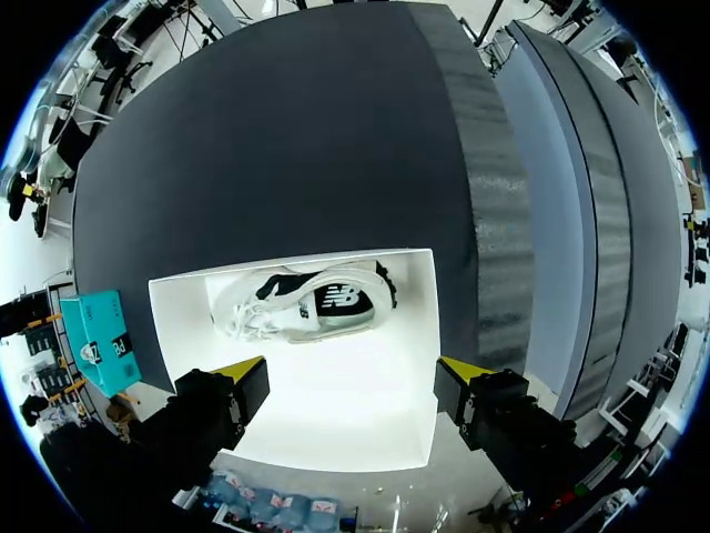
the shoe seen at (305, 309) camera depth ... 291 millimeters
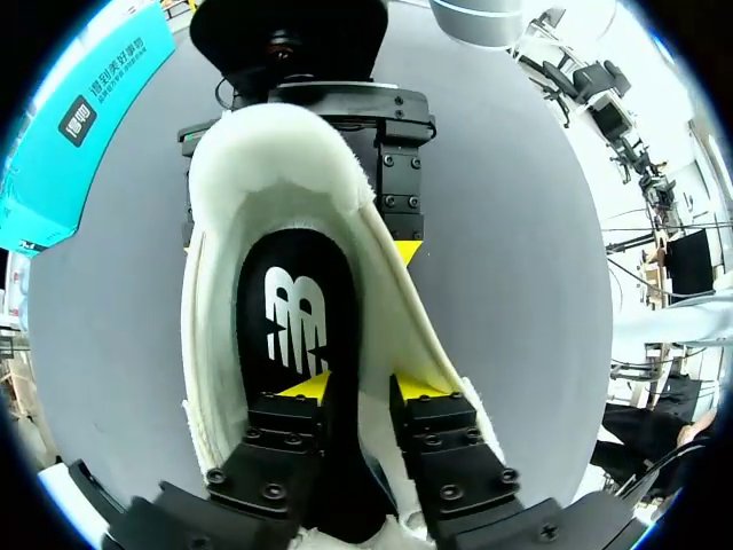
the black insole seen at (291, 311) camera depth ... 113 millimeters
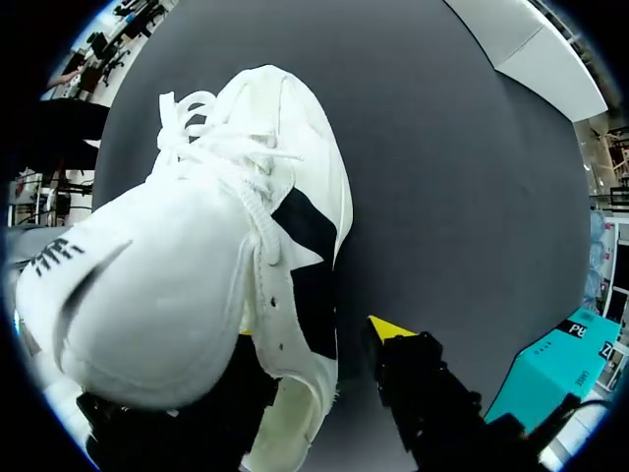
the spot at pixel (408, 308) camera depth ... 168 millimeters
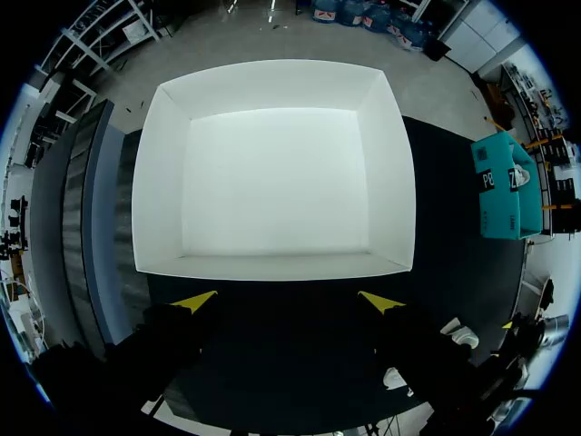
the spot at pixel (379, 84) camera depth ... 225 millimeters
